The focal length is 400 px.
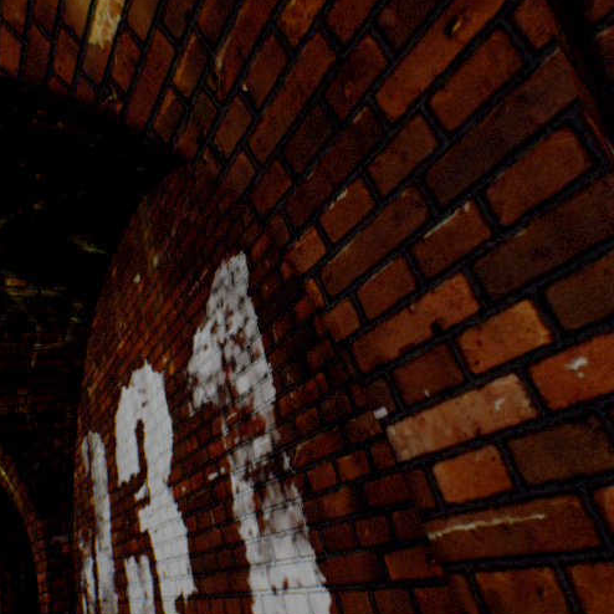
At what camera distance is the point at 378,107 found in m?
0.76

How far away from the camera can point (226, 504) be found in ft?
5.64

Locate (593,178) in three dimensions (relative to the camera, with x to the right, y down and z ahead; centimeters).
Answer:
(39, -17, 52)

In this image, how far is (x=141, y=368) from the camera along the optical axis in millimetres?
2718

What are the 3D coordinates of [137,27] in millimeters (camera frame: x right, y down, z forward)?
(-427, -706, 1099)

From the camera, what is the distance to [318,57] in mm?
828

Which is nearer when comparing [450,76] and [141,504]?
[450,76]

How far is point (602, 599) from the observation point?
19.4 inches

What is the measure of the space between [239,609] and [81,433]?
3.06 metres

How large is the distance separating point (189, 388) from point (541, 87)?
76.7 inches

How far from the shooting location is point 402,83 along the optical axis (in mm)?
721

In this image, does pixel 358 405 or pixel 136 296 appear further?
pixel 136 296

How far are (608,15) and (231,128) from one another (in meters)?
0.77

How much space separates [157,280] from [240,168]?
5.68 feet

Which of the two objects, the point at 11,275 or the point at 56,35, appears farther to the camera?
the point at 11,275

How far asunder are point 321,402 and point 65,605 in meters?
4.12

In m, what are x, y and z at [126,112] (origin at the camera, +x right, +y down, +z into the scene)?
(-0.52, -0.56, 1.24)

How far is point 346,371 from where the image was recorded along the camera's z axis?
122 centimetres

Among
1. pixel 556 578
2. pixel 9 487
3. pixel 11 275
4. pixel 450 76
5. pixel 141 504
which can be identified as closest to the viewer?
pixel 556 578

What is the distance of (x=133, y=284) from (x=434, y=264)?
269cm

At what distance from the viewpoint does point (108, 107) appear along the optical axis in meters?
1.27

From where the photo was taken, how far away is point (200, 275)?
209 centimetres

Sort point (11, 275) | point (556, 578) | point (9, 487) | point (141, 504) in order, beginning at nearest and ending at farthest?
point (556, 578) < point (141, 504) < point (11, 275) < point (9, 487)
